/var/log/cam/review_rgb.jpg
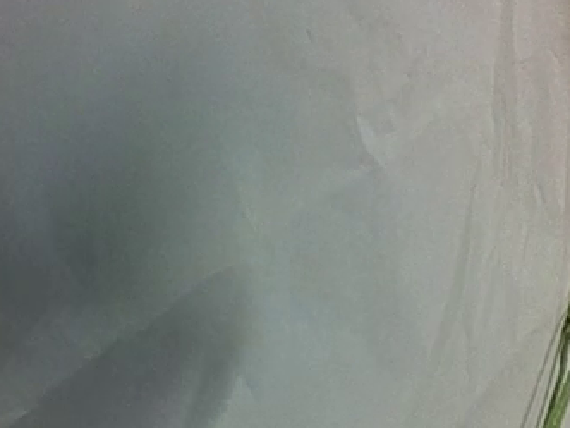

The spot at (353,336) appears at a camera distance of 17 centimeters.
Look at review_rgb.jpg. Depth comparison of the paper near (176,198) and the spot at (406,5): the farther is the spot at (406,5).
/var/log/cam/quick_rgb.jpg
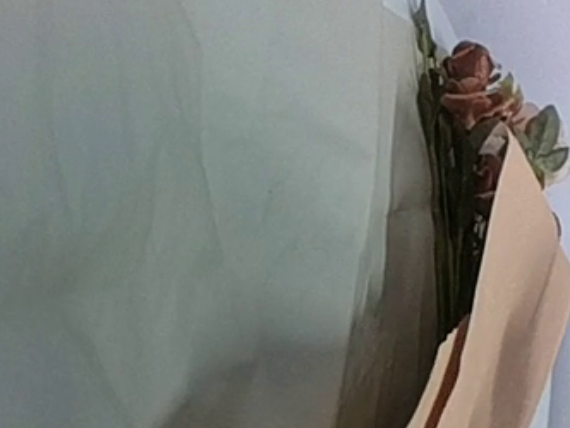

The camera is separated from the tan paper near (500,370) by 32 centimeters.
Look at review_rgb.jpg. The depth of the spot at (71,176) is 10 centimeters.
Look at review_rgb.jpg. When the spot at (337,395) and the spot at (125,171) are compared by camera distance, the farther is the spot at (337,395).
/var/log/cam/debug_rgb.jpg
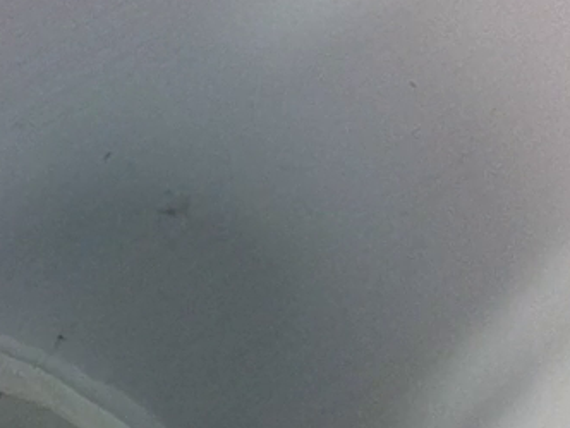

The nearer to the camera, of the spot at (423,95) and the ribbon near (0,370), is the ribbon near (0,370).
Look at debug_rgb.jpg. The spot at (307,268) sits 10 centimeters from the camera.
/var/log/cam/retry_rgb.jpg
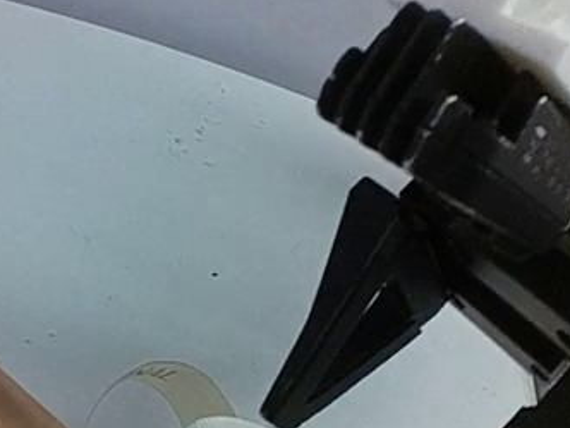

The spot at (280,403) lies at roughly 17 centimeters from the camera.
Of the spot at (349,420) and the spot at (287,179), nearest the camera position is the spot at (349,420).
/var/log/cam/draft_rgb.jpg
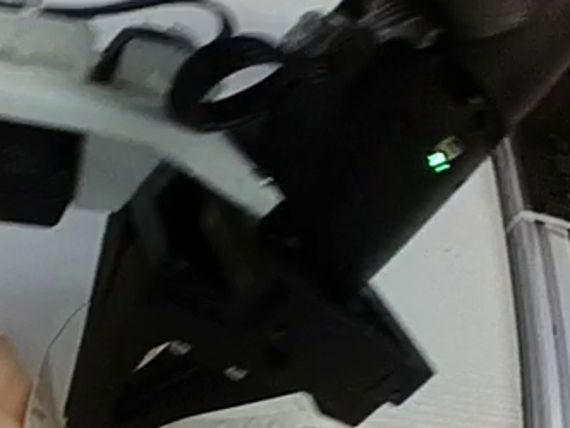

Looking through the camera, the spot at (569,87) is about 41 centimeters away.
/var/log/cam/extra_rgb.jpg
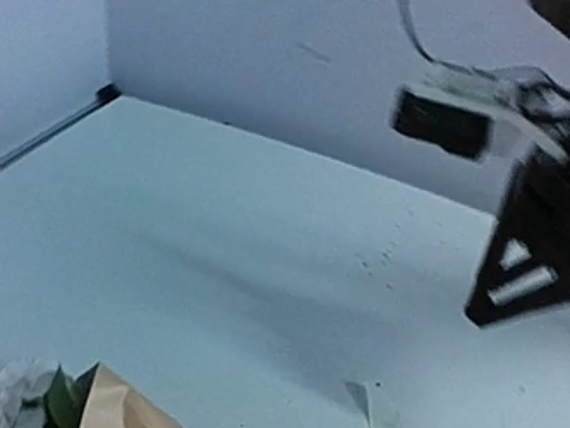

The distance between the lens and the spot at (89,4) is 71 centimeters.
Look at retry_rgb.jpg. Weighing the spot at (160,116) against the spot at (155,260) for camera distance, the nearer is the spot at (155,260).
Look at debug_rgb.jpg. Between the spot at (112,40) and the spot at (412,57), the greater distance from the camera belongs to the spot at (412,57).
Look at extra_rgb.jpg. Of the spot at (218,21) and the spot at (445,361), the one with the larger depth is the spot at (218,21).
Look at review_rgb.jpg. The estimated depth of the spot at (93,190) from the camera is 11 centimeters.
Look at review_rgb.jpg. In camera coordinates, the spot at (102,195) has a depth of 11 centimeters.
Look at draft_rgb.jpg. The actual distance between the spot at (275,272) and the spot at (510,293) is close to 28 centimeters.
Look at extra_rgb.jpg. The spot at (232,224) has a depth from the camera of 56 centimeters.
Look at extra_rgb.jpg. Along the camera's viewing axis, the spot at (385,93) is 64 centimeters out.
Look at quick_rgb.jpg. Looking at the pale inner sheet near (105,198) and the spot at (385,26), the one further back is the spot at (385,26).
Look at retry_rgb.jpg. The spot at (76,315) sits 29 centimeters from the camera.
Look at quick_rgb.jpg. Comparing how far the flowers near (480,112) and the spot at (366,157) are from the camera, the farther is the flowers near (480,112).
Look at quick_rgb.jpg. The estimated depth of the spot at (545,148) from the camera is 43 centimeters.
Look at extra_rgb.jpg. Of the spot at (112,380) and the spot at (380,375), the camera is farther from the spot at (380,375).
